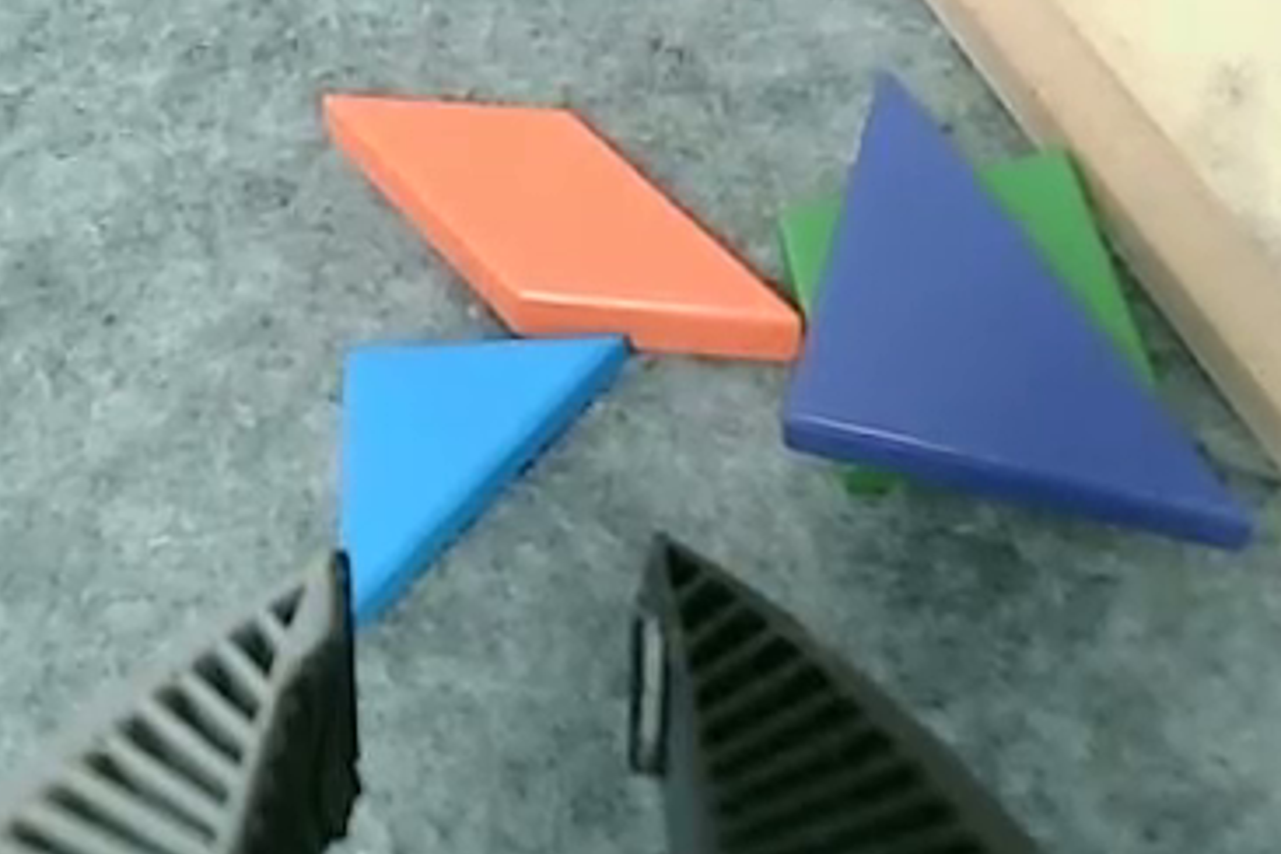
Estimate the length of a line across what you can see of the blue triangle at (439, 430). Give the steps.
True size ≈ 2.5 cm
Edges: (356, 347), (502, 493)
Size in the image = √((502 − 356)² + (493 − 347)²) = 206 px
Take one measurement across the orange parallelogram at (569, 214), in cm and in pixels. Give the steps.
True size ≈ 2.6 cm
Edges: (490, 310), (620, 154)
Size in the image = √((620 − 490)² + (310 − 154)²) = 203 px
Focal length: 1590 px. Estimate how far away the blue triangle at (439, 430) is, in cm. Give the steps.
Depth = focal length × true size / size in the image = 1590 × 2.5 / 206 = 19.3 cm
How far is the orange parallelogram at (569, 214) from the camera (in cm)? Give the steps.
Depth = focal length × true size / size in the image = 1590 × 2.6 / 203 = 20.4 cm
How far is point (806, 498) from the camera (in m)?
0.173
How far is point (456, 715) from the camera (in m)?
0.168
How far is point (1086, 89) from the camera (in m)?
0.188
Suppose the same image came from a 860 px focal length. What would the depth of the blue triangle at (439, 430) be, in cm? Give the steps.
Depth = focal length × true size / size in the image = 860 × 2.5 / 206 = 10.4 cm
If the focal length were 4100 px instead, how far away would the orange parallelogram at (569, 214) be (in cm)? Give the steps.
Depth = focal length × true size / size in the image = 4100 × 2.6 / 203 = 52.5 cm
